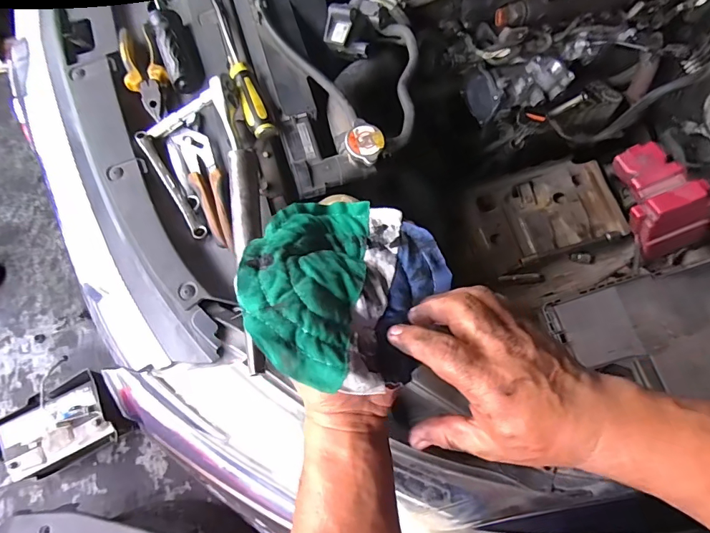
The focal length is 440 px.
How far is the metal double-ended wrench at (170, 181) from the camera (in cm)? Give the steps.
Edges: (140, 131), (203, 238)
True size across the view ≈ 15.5 cm
Apparent size = sqrt((203 - 140)^2 + (238 - 131)^2) = 124 px
Depth = focal length * true size / apparent size = 440 * 15.5 / 124 = 55.0 cm
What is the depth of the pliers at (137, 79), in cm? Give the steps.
Edges: (121, 28), (161, 119)
True size across the view ≈ 13.2 cm
Apparent size = sqrt((161 - 121)^2 + (119 - 28)^2) = 99 px
Depth = focal length * true size / apparent size = 440 * 13.2 / 99 = 58.7 cm
